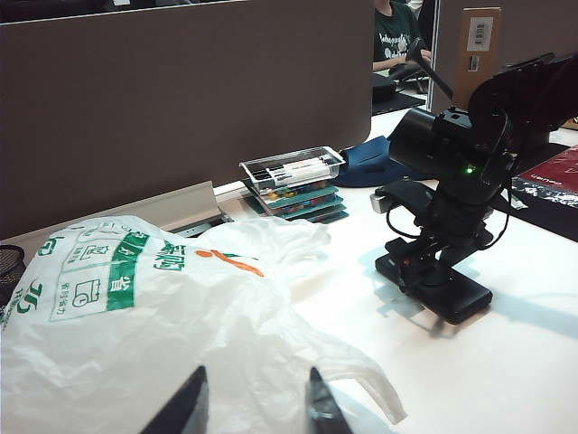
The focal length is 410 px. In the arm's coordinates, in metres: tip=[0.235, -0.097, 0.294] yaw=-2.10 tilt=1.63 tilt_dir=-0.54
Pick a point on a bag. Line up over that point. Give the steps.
Bag: at (163, 316)
Where the gripper would land: below the picture
Error right in the picture ≈ -0.119 m
Error up in the picture ≈ 0.197 m
Picture right, in the arm's axes = (cos(yaw), sin(yaw)) = (cos(-2.10), sin(-2.10)) = (-0.505, -0.863)
Picture up, in the arm's axes = (-sin(yaw), cos(yaw)) = (0.863, -0.505)
Move = error right × picture right + error up × picture up = -0.119 × (-0.505, -0.863) + 0.197 × (0.863, -0.505) = (0.230, 0.003) m
Target = tip + move = (0.235, -0.097) + (0.230, 0.003) = (0.465, -0.094) m
Length of the move = √(0.230² + 0.003²) = 0.230 m
Lined up before the move (within 0.02 m)? 0.230 ≥ 0.02, so no
